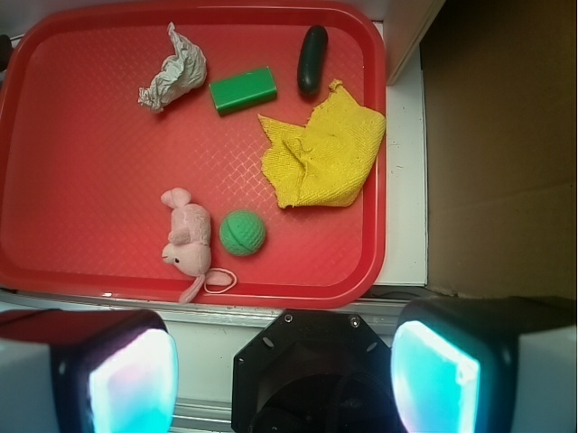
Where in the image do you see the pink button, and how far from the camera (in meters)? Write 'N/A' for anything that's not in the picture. N/A
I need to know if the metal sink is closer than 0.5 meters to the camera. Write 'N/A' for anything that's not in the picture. N/A
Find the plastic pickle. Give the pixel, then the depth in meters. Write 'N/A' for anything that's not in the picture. 313,59, 0.258 meters
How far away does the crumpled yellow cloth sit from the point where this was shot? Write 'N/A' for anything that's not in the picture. Around 0.253 meters
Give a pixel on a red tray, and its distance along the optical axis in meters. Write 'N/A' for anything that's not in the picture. 81,262, 0.269 meters
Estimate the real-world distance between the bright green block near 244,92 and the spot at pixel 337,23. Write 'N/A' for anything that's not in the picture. Around 0.112 meters
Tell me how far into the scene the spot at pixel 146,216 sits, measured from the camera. Around 0.270 meters
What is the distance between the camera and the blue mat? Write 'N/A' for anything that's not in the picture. N/A
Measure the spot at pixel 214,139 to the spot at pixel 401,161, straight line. Around 0.172 meters
